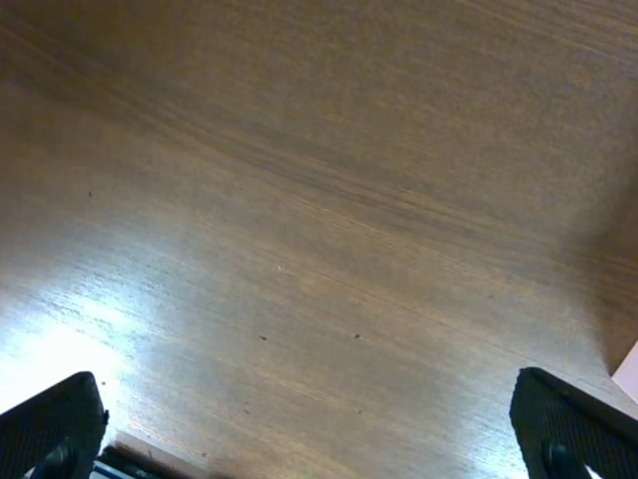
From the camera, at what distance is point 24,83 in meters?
0.391

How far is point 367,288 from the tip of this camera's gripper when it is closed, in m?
0.276

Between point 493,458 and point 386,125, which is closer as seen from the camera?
point 386,125

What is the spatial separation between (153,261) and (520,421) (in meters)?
0.363

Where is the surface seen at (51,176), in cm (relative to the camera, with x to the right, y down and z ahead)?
(-25.3, -6.0, 40.2)

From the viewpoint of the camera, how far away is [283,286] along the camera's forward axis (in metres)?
0.380

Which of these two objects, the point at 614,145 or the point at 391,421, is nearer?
the point at 614,145

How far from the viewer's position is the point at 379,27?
13.09 inches

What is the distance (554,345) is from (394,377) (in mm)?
133

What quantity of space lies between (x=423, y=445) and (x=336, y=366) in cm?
10.4

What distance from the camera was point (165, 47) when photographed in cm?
36.3

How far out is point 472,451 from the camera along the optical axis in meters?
0.375

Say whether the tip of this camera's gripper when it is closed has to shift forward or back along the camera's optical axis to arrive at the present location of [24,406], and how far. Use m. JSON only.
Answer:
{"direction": "back", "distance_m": 0.021}

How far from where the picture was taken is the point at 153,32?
1.190 ft

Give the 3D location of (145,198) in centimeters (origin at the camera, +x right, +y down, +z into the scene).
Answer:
(-15.8, -3.7, 38.9)

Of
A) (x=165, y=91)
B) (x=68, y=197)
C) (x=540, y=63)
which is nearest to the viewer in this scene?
(x=540, y=63)

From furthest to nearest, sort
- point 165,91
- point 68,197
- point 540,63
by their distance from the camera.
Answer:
point 68,197, point 165,91, point 540,63

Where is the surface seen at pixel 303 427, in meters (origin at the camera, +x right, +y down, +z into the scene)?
(-0.014, 0.175, 0.399)

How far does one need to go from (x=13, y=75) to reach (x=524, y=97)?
44.3cm

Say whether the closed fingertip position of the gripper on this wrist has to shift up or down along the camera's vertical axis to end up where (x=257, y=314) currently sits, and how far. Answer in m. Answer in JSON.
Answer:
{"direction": "down", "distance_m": 0.034}

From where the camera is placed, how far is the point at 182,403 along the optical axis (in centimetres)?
41.7

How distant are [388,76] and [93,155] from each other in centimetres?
27.1

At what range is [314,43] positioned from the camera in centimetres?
34.3

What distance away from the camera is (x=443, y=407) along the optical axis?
373 mm

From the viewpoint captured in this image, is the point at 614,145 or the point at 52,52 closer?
the point at 614,145

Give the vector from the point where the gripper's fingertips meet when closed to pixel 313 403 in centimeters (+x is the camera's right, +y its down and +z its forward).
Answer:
(-0.3, 11.6, 29.8)

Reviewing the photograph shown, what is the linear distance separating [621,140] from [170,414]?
1.492ft
